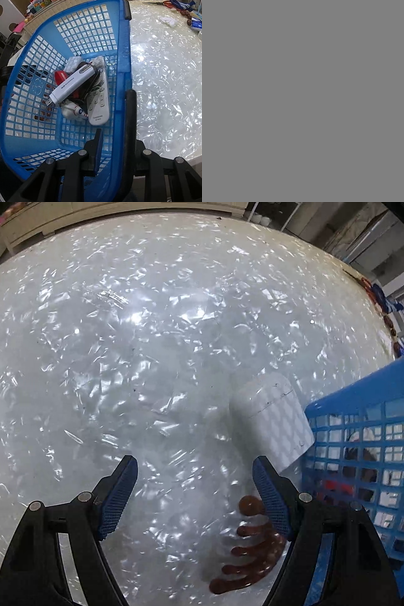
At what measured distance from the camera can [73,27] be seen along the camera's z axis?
0.618 feet

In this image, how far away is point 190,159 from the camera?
12.6 cm

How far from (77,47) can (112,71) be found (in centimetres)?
10.8

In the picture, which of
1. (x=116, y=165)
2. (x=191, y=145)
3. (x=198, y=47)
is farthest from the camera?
(x=198, y=47)

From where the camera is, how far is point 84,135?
204 millimetres

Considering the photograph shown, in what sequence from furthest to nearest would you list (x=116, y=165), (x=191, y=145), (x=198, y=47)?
1. (x=198, y=47)
2. (x=191, y=145)
3. (x=116, y=165)

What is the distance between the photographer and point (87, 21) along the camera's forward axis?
17.9 cm

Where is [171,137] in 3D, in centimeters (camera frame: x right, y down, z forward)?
(12.1, 6.4, 15.3)

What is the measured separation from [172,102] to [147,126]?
67 millimetres

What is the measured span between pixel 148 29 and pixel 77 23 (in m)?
0.20

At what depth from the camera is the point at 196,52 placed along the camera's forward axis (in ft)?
0.58

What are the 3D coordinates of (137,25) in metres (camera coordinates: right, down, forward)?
(0.102, -0.226, 0.255)

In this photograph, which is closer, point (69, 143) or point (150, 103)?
point (150, 103)

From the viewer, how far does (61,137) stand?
22.0 cm

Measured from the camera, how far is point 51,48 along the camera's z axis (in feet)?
0.71

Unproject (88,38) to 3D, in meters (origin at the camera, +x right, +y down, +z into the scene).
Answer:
(-0.032, -0.140, 0.216)

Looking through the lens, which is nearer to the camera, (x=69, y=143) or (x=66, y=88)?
(x=66, y=88)

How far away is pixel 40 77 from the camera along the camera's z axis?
0.20m

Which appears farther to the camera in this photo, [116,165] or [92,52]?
[92,52]

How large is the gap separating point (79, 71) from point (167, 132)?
18.3 centimetres

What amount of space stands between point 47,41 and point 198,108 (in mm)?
343

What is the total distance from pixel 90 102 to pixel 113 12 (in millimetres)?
168

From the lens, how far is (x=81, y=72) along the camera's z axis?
0.17 m
